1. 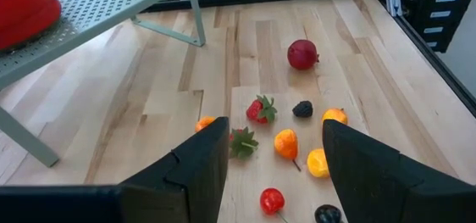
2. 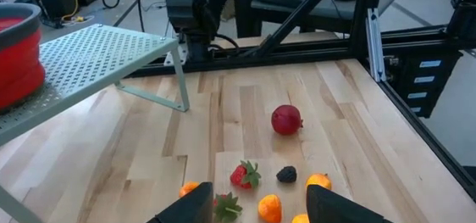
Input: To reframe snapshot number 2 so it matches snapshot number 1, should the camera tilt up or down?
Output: Down.
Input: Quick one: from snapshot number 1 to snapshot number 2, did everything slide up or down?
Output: Down.
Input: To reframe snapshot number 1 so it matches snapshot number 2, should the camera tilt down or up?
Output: Up.
